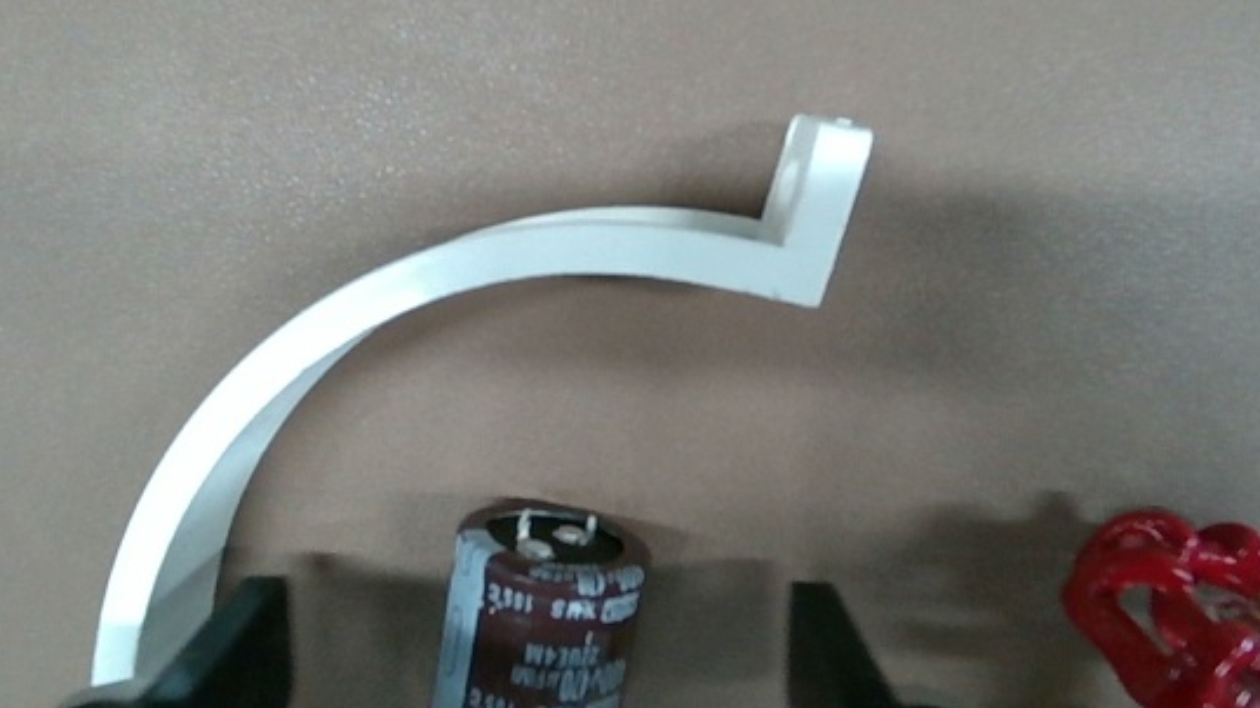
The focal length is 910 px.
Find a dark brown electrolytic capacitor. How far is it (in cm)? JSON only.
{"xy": [548, 577], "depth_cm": 12.9}
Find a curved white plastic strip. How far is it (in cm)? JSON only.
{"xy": [779, 257], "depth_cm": 12.4}
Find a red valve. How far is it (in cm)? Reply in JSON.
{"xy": [1216, 640], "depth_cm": 11.4}
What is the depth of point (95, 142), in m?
0.154
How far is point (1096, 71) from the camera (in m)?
0.145
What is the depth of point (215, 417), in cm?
13.2
